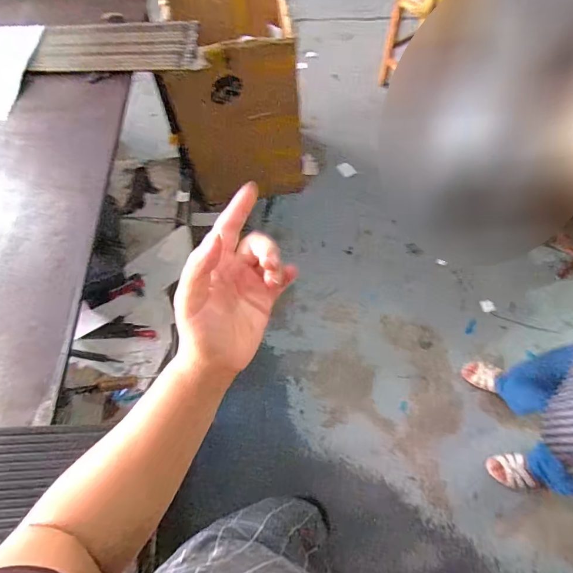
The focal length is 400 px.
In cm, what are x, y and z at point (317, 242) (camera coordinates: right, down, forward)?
(12.1, -17.4, 156.3)

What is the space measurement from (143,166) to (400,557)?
148.4cm

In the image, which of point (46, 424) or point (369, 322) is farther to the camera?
point (369, 322)

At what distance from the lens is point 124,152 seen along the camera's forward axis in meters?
1.898

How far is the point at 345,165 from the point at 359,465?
119.6 cm

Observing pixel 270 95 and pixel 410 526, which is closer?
pixel 410 526

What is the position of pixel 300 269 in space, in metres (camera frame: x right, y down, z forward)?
(0.057, -0.066, 1.579)

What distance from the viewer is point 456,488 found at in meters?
1.160

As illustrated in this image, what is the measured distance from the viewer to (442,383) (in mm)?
1294

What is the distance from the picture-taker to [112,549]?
0.309m

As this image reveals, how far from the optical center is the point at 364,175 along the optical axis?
68.36 inches

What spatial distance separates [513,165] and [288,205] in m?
0.885

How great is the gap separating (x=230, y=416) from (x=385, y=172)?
1185 mm

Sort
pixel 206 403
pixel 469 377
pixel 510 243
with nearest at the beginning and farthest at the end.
pixel 206 403
pixel 469 377
pixel 510 243

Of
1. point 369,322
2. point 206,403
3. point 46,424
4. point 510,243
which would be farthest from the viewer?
point 510,243

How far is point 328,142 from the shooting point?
5.650ft

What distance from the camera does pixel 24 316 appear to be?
24.00 inches

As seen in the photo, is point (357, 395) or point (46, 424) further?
point (357, 395)

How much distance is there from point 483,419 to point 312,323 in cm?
61.7

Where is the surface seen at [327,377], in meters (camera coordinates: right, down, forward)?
(0.134, 0.298, 1.307)

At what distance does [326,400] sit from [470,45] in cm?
140.0

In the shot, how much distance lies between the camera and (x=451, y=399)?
1.260 meters

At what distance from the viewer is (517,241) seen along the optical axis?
62.25 inches
